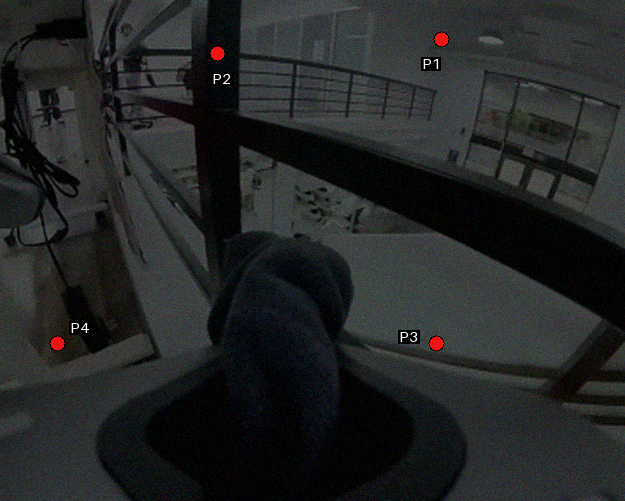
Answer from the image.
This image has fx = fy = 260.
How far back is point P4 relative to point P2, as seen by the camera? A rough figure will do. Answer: approx. 1 ft
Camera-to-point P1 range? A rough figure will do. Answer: approx. 17 ft
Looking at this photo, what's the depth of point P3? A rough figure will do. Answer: approx. 6 ft
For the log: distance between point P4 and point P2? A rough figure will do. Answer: approx. 3 ft
